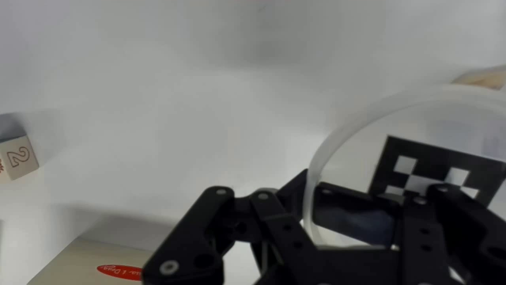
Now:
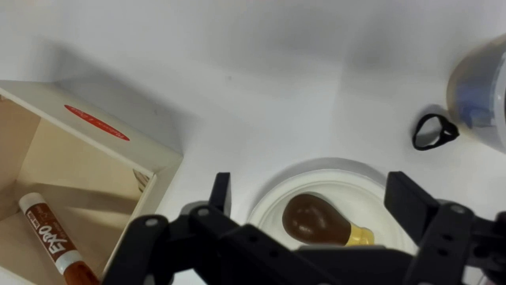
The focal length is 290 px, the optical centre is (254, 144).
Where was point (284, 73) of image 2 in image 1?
[280, 167]
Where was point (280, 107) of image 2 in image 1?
hidden
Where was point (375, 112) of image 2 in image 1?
hidden
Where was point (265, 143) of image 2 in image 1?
hidden
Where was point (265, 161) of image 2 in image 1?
hidden
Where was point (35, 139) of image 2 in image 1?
out of view
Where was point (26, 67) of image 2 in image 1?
[47, 232]
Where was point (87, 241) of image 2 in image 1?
out of view
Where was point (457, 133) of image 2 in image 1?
hidden
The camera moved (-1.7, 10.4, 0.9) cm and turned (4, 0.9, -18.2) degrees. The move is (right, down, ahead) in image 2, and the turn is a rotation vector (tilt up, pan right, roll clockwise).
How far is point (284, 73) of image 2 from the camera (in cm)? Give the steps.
Match in image 1: (280, 167)
Lens distortion: small
Without the rotation = (280, 167) rotated by (-4, -0.9, 18.2) degrees = (264, 193)
Shift in y = 193 − 73 = 120 px
Pixels from centre = 193 − 144 = 49 px
Depth = (focal length × move down − pixels from centre × move ahead) ÷ shift = (290 × 10.4 − 49 × 0.9) ÷ 120 = (3016 − 44.1) ÷ 120 = 2971.9 ÷ 120 = 24.8 cm
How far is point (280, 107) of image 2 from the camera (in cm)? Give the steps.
Match in image 1: hidden, so can't triangulate
Depth ≈ 25.1 cm
